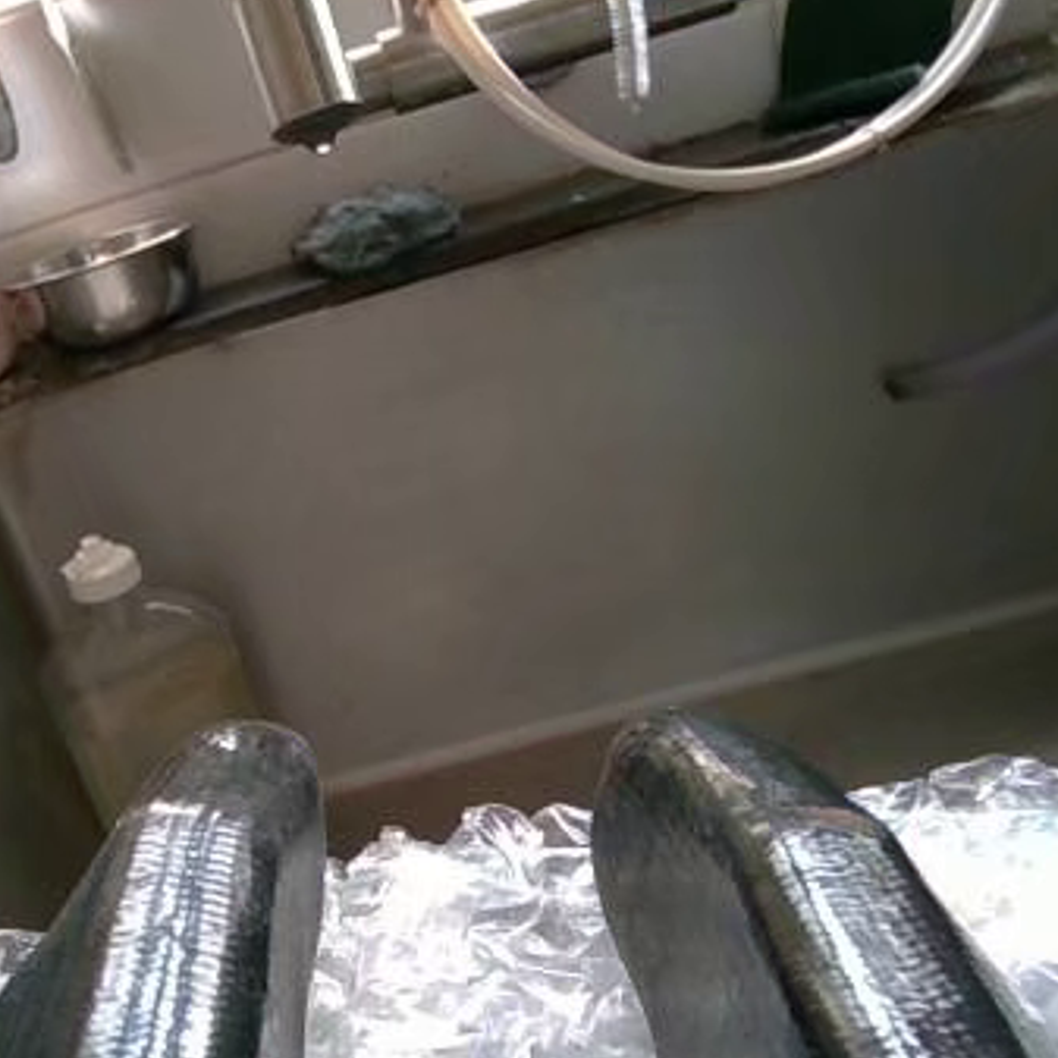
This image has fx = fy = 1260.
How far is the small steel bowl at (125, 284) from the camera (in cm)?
51.7
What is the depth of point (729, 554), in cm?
55.4
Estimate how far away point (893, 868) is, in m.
0.07
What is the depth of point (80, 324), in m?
0.51
